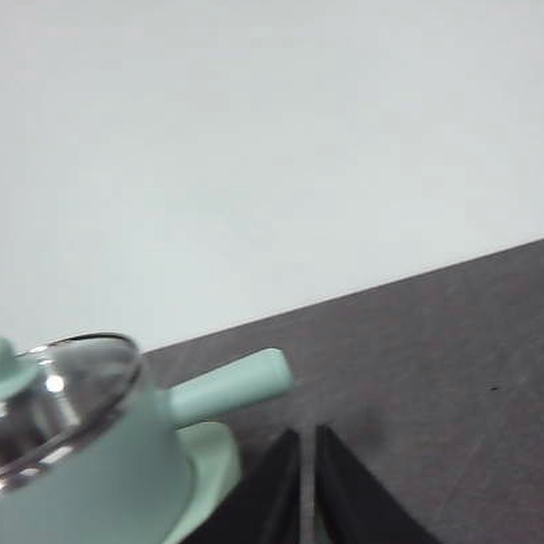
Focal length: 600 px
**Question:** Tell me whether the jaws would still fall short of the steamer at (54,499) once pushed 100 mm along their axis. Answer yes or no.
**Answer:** Yes.

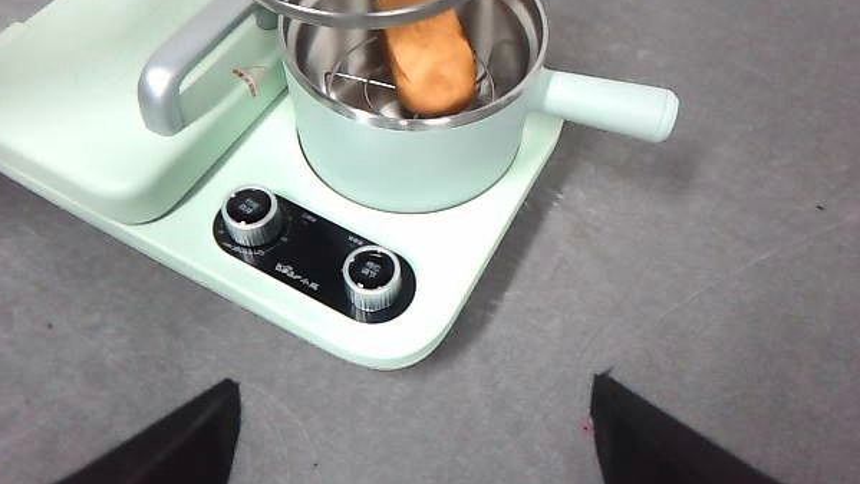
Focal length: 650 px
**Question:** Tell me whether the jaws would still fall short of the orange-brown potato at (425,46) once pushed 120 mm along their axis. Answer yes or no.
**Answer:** Yes.

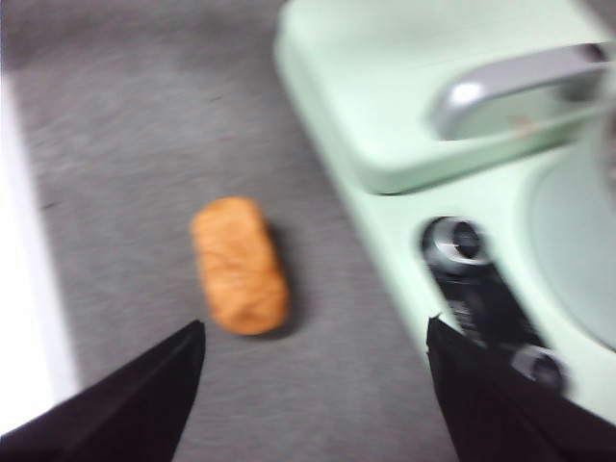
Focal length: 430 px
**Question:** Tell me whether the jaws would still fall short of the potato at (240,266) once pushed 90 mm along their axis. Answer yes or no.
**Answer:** Yes.

